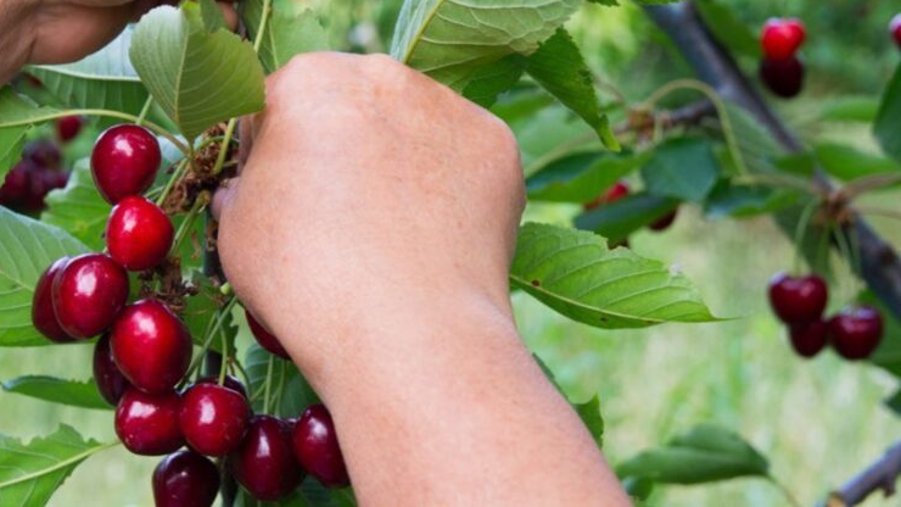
The physical width of the cherry @ (151, 346) comes out to one inch.
The longest side of the cluster of cherries @ (812, 323) is approximately two inches.
The Euclidean distance from the cluster of cherries @ (812, 323) to the cherry @ (151, 346) measures nineteen inches.
